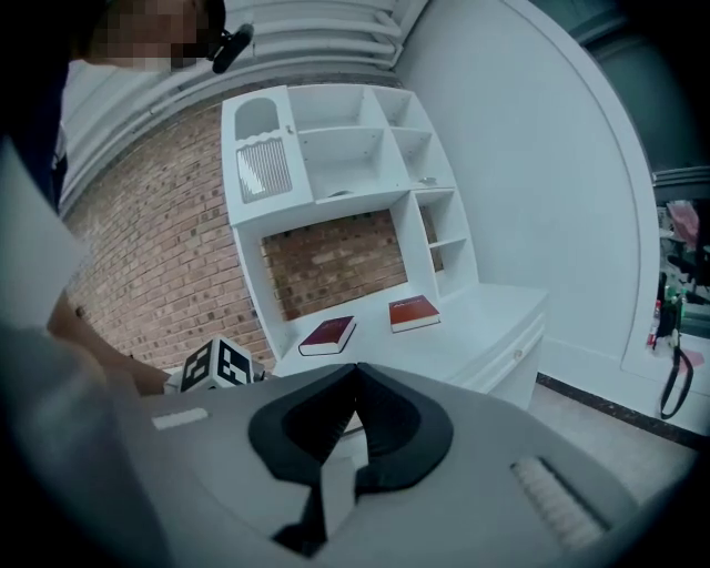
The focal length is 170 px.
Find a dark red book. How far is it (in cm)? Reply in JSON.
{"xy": [413, 312], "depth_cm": 59.8}
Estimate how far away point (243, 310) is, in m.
0.782
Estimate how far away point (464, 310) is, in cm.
55.3
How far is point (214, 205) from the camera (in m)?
0.706
